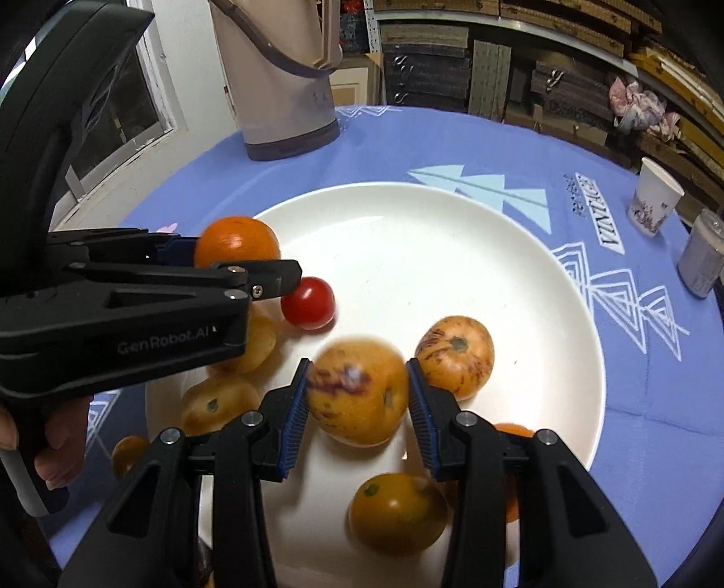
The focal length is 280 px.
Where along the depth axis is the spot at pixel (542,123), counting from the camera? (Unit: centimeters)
78.8
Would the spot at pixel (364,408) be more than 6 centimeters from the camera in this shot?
yes
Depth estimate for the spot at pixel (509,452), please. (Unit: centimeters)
6.3
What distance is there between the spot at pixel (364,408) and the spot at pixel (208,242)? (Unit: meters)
0.103
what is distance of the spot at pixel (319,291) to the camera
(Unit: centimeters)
15.0
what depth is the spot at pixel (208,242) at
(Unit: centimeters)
11.9
